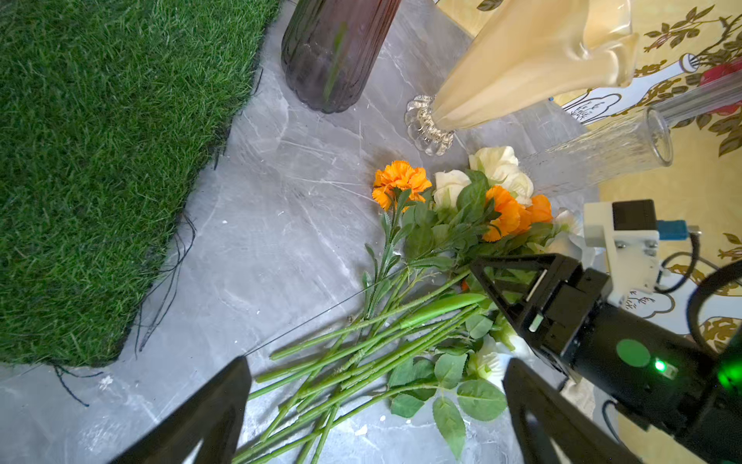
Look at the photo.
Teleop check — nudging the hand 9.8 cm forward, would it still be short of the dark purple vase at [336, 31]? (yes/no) Yes.
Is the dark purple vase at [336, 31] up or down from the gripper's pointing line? Up.
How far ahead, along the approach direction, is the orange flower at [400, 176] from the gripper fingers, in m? Approximately 0.242 m.
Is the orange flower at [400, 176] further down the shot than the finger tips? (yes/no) No.
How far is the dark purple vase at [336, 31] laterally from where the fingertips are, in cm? Left by 3.3 cm.
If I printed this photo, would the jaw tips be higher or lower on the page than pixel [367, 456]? Higher.
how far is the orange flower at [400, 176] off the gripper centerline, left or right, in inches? Right by 1.3 in.
